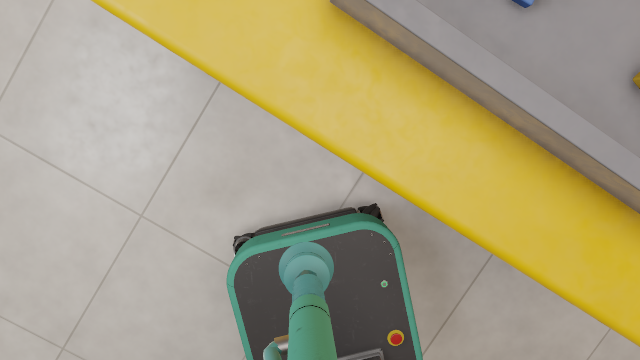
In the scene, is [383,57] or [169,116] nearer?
[383,57]

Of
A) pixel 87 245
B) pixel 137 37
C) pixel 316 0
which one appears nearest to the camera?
pixel 316 0

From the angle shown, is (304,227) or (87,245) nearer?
(304,227)

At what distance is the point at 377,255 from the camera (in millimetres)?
1042

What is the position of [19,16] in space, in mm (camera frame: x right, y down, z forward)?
(-920, -500, 1157)

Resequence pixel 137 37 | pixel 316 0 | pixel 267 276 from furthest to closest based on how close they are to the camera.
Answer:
pixel 137 37 > pixel 267 276 > pixel 316 0

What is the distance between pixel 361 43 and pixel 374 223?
1.989ft

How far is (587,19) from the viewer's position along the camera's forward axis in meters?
0.519

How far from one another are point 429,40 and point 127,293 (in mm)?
1283

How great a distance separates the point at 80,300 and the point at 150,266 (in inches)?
10.48

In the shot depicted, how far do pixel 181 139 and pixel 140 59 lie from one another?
27.6 cm

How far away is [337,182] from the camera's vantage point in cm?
127.4

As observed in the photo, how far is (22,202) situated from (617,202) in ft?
5.134

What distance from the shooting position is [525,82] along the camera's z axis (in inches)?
17.41

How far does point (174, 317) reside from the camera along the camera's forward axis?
4.292ft

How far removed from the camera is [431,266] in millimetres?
1330

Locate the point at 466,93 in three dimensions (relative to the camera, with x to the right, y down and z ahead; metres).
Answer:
(0.204, -0.121, 0.527)

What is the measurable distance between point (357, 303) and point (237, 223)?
1.587 ft

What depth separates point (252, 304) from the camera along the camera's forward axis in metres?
1.043

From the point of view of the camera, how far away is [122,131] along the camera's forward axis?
47.91 inches

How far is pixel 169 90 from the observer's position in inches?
47.53

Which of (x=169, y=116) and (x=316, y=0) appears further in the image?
(x=169, y=116)

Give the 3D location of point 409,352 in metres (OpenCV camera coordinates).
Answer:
(0.257, 0.495, 1.085)
